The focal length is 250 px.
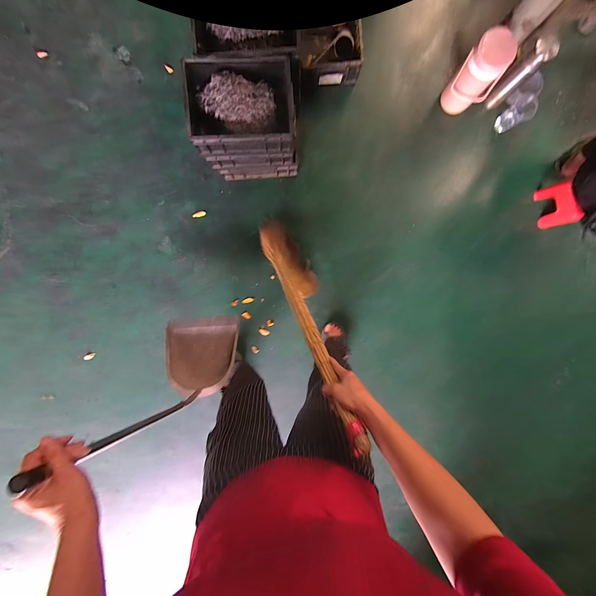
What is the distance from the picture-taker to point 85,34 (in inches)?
43.83

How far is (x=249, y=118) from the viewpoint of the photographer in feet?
2.736

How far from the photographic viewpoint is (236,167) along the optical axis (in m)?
1.036

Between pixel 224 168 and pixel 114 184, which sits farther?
pixel 114 184

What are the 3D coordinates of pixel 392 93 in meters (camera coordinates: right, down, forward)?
(0.411, -0.885, 1.085)

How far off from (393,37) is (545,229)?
41.43 inches

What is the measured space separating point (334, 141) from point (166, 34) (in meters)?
0.957

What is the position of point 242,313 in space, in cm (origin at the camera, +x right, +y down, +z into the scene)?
(-26.1, 7.4, 118.1)

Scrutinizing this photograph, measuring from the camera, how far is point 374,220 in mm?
1133

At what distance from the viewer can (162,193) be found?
1159 mm

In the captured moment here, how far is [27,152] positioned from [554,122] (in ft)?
7.909

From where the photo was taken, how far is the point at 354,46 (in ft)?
3.439

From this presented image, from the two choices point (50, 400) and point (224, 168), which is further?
point (50, 400)

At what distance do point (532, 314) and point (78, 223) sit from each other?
7.266 ft

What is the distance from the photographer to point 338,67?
103.5 centimetres

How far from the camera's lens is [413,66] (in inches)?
43.76

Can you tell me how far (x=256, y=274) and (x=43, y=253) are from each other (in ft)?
3.397

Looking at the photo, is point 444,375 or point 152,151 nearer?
point 152,151

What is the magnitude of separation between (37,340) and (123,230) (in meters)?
0.650

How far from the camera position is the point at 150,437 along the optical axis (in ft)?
4.280

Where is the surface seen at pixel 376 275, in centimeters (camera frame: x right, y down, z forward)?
(36.2, -10.5, 115.8)
